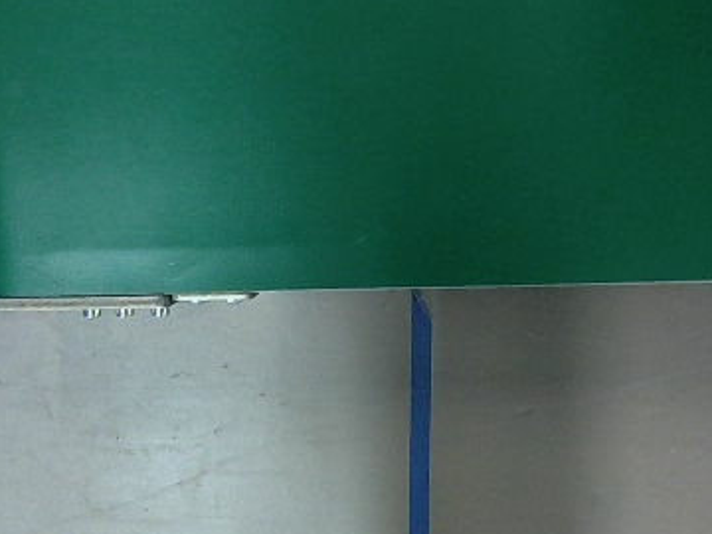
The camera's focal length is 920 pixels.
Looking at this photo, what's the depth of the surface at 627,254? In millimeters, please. Around 372 millimeters.
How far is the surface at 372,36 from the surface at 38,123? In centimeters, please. I get 13.7 centimeters.
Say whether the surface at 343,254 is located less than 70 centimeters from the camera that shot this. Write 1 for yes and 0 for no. 1
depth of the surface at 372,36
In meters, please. It's about 0.367 meters away.
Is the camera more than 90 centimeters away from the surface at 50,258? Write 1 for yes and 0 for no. 0
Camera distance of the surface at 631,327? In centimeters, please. Around 44.7 centimeters.
